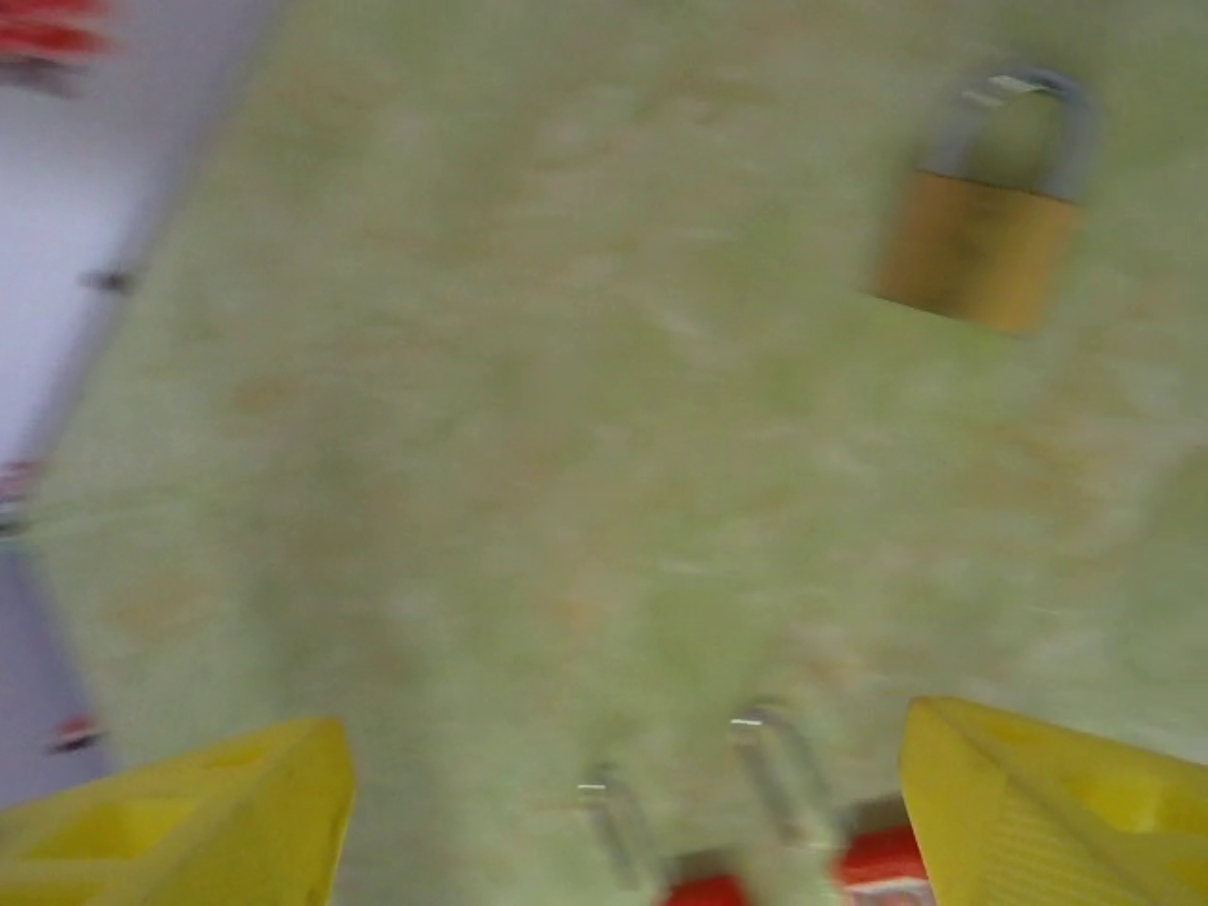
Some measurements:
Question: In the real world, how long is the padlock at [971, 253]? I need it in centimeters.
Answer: 7.3 centimetres

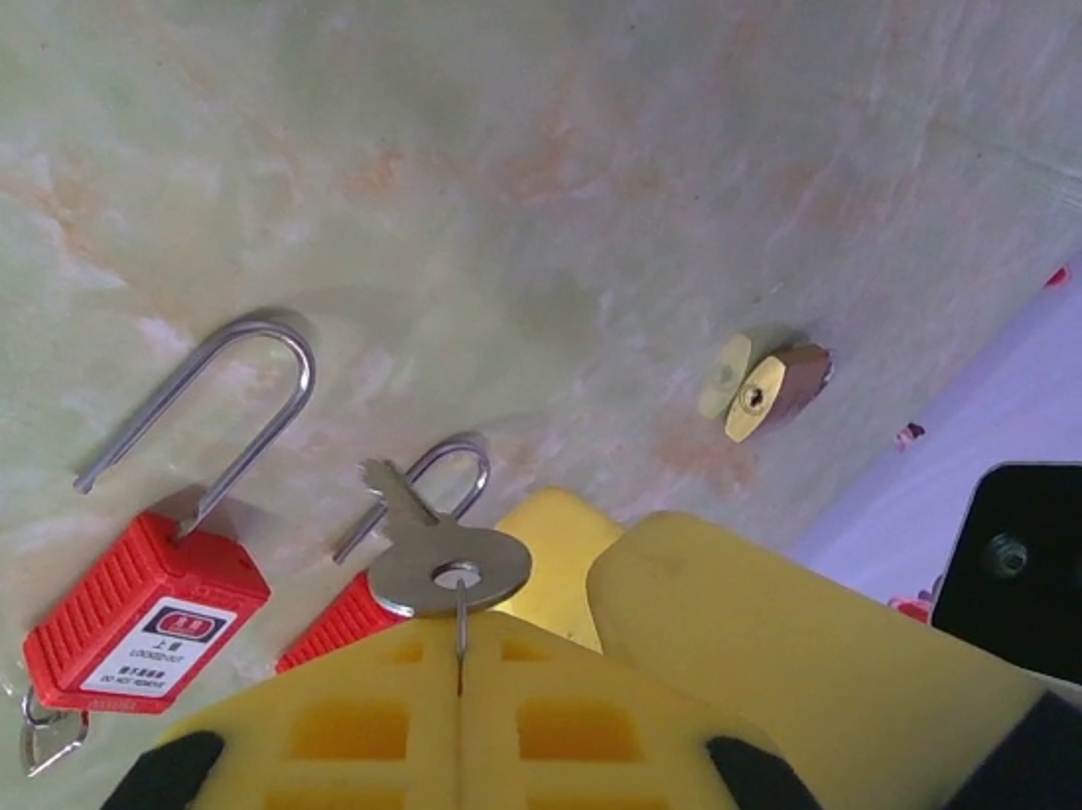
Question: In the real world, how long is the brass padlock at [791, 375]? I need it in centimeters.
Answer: 6.1 centimetres

